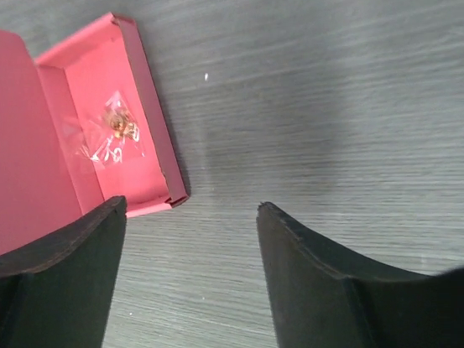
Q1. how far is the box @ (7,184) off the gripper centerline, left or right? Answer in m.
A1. Left 0.106 meters

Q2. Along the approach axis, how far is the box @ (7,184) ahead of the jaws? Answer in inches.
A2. ~1.2 inches

